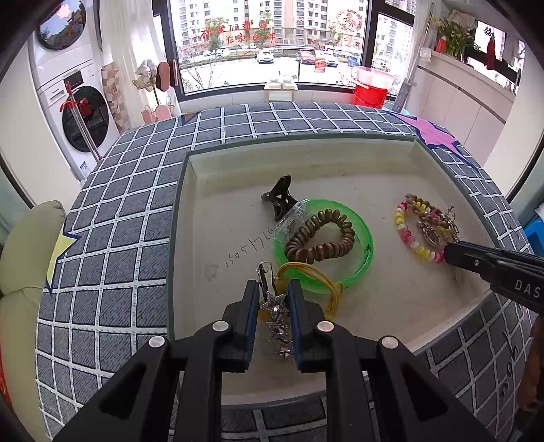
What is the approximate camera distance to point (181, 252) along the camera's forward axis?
13.6cm

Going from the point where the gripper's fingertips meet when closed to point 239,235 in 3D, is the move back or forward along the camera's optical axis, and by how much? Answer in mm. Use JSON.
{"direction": "forward", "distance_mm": 35}

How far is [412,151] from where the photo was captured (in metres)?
0.221

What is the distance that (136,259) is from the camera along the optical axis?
0.155 m

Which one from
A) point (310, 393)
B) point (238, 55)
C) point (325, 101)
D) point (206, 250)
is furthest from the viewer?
point (325, 101)

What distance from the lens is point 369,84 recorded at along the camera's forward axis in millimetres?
1291

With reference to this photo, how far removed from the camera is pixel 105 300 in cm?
13.1

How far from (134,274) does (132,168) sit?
173mm

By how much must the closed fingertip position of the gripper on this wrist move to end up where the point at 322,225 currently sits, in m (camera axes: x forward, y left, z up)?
(0.027, -0.038, 0.040)

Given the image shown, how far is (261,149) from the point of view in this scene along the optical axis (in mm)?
197

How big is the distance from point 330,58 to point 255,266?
2.066 metres

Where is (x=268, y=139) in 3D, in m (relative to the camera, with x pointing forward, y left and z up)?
(0.196, 0.006, 0.093)

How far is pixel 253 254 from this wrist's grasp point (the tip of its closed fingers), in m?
0.034

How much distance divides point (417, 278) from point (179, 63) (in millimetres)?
2110

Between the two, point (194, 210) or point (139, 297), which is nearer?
point (139, 297)

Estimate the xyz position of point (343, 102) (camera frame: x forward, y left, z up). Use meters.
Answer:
(1.654, -0.669, 1.246)

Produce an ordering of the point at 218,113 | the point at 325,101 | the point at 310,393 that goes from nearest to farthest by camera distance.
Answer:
the point at 310,393, the point at 218,113, the point at 325,101

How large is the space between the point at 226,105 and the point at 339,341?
79.33 inches

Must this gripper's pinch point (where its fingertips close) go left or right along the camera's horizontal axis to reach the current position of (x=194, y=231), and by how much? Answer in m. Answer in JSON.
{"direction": "left", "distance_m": 0.067}

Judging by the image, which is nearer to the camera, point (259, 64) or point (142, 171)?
point (142, 171)

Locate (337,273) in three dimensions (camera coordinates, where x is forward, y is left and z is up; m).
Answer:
(0.143, -0.045, -0.029)

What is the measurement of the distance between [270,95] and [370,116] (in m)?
1.505

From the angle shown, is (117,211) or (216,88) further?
(216,88)

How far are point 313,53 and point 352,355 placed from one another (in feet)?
6.832

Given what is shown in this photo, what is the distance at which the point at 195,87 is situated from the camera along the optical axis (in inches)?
58.55

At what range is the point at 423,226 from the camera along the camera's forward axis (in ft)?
0.525

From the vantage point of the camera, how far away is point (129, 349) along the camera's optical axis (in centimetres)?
11.0
